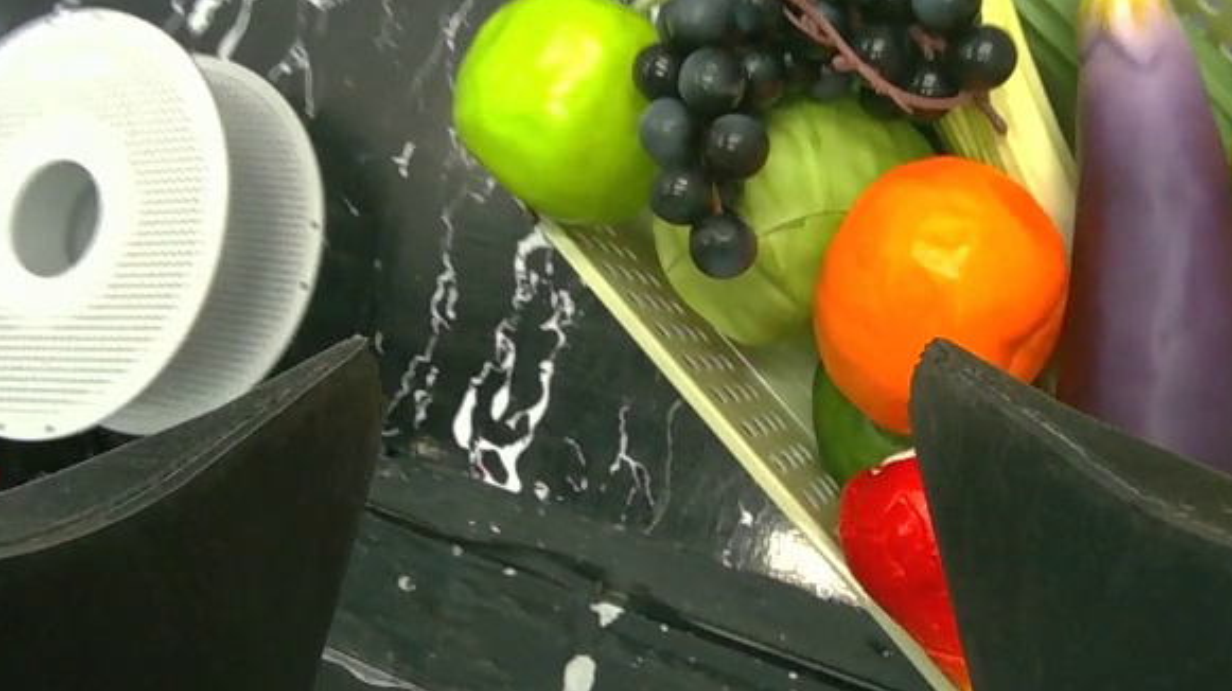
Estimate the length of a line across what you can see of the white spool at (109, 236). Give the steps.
True size ≈ 18.3 cm
Endpoints: (42, 439), (174, 43)
Size in the image = √((174 - 42)² + (439 - 43)²) = 417 px
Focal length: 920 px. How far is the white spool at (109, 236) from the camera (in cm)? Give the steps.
Depth = focal length · true size / size in the image = 920 · 18.3 / 417 = 40.4 cm
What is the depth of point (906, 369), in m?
0.25
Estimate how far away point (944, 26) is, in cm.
24.8
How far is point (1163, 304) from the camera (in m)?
0.24
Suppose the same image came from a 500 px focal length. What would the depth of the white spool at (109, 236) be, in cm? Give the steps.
Depth = focal length · true size / size in the image = 500 · 18.3 / 417 = 21.9 cm
